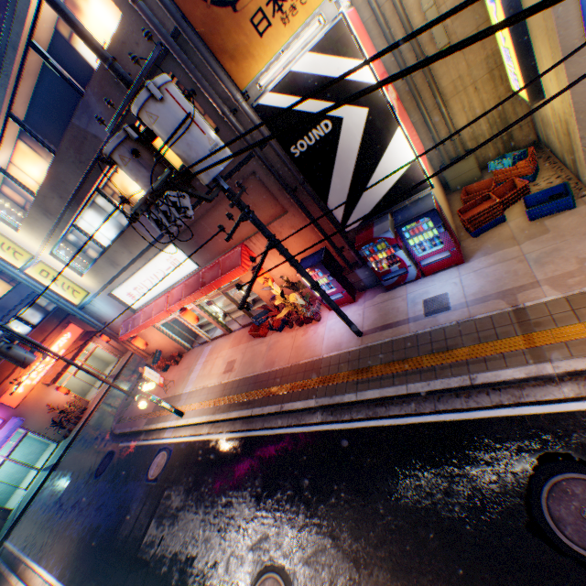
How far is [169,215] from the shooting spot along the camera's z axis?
5094 millimetres

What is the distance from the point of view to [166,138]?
5.04m

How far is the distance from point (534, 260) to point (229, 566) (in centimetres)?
1050

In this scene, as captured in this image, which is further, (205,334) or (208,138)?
(205,334)

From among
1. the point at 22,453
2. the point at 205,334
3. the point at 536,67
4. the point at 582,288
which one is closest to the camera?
the point at 582,288

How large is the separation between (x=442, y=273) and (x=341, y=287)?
10.3 feet

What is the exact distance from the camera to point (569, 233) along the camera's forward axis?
6906 mm

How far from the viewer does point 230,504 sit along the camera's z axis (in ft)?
27.6

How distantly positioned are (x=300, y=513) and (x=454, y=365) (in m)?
4.97

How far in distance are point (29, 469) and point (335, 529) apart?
28.3 m

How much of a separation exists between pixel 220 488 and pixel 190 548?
1.56 metres

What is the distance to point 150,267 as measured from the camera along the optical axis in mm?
13211

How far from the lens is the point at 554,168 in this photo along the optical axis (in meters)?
8.52

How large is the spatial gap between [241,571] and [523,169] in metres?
13.0

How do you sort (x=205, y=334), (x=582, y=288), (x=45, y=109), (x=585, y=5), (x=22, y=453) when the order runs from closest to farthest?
(x=585, y=5) < (x=582, y=288) < (x=45, y=109) < (x=205, y=334) < (x=22, y=453)

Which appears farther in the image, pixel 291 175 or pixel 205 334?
pixel 205 334

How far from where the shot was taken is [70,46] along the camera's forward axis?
8328mm

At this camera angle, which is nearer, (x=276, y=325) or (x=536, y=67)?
(x=536, y=67)

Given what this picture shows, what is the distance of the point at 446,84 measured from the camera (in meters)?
9.11

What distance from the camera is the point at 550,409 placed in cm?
520

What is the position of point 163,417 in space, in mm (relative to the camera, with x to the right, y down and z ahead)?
(-6253, 6032, 14141)

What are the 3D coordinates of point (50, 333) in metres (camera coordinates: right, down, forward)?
(-19.63, 3.30, 23.75)

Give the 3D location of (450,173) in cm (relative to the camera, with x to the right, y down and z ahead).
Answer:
(564, -427, 1047)
